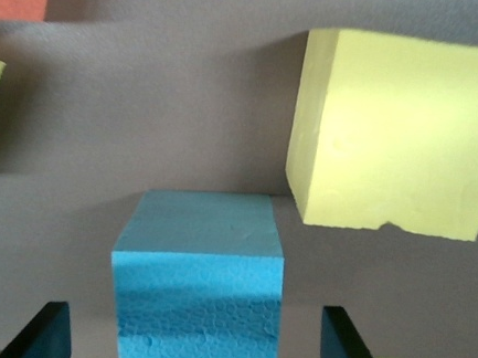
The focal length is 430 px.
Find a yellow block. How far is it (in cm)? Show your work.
Position in the image: (404, 122)
Edge pixels: (397, 224), (421, 40)
Size in pixels = sqrt((421 - 397)^2 + (224 - 40)^2) = 186 px
True size: about 5.8 cm
Distance = focal length * true size / size in pixels = 430 * 5.8 / 186 = 13.4 cm
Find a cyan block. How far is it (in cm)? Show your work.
Position in the image: (199, 255)
Edge pixels: (114, 287), (281, 295)
Size in pixels = sqrt((281 - 114)^2 + (295 - 287)^2) = 167 px
True size: about 5.8 cm
Distance = focal length * true size / size in pixels = 430 * 5.8 / 167 = 14.9 cm
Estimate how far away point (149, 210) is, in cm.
18.0
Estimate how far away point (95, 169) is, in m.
0.202
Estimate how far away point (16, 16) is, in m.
0.159
